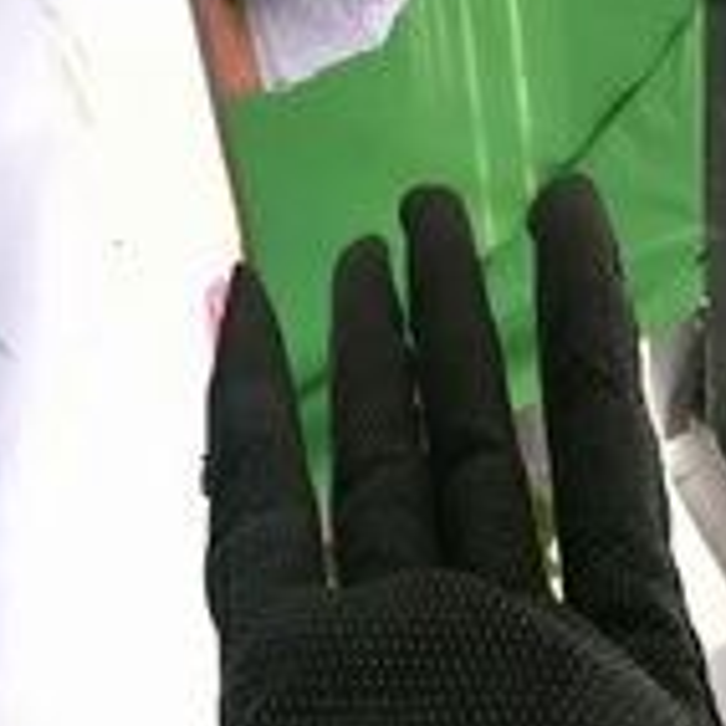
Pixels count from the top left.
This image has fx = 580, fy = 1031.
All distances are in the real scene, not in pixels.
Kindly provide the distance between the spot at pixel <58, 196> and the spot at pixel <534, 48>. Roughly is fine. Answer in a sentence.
In the real scene, the spot at pixel <58, 196> and the spot at pixel <534, 48> are separated by 132 cm, point to point.

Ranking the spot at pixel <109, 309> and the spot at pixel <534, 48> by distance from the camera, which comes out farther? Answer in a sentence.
When the spot at pixel <109, 309> and the spot at pixel <534, 48> are compared by camera distance, the farther is the spot at pixel <534, 48>.

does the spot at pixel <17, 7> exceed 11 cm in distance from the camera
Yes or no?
yes

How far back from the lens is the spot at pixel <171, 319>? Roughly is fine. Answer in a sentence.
The spot at pixel <171, 319> lies at roughly 33 cm from the camera.

